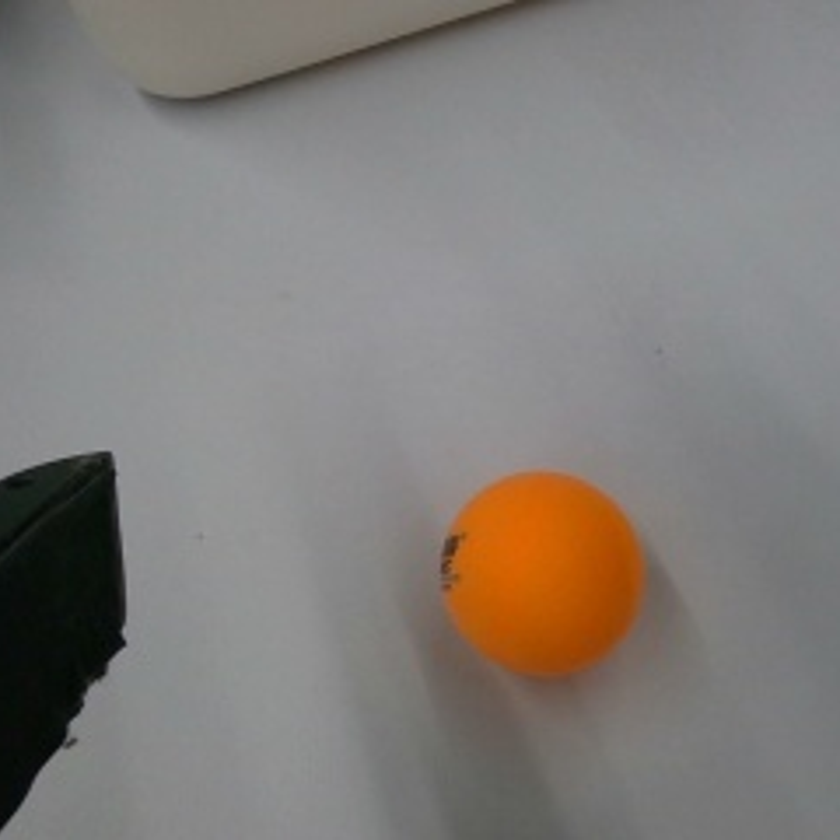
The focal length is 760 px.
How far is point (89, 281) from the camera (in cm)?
22.3
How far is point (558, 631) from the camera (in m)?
0.137
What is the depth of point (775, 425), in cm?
18.4
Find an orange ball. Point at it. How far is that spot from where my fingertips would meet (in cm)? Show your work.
Where the fingertips would meet: at (474, 478), depth ≈ 11.2 cm
Orange ball: at (544, 554), depth ≈ 13.7 cm
Ahead = object depth - fingertip depth = 13.7 - 11.2 = 2.5 cm
Right of the fingertips ≈ 1.4 cm
Down from the fingertips ≈ 1.6 cm
Total distance = √(ahead² + right² + down²) = √(2.5² + 1.4² + 1.6²) = 3.3 cm
